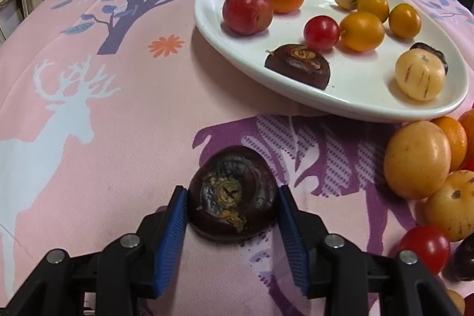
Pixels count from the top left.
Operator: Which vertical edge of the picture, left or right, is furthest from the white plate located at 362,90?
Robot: left
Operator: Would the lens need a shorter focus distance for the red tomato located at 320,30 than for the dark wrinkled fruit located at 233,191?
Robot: no
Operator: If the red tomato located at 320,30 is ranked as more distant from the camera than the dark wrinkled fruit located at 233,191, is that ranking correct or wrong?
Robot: correct
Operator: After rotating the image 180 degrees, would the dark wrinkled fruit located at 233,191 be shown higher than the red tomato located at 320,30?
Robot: yes
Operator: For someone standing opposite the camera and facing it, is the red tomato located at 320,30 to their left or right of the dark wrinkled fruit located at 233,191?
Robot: left
